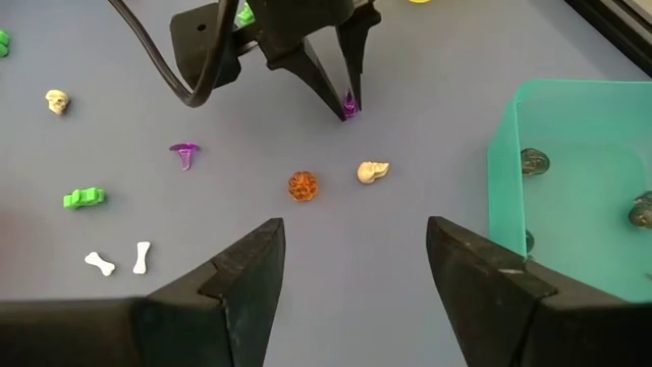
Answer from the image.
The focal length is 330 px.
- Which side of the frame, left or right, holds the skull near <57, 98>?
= left
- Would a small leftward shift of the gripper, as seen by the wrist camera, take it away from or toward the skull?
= toward
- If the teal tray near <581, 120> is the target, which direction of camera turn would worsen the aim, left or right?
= left
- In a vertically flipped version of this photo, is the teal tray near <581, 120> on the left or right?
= right
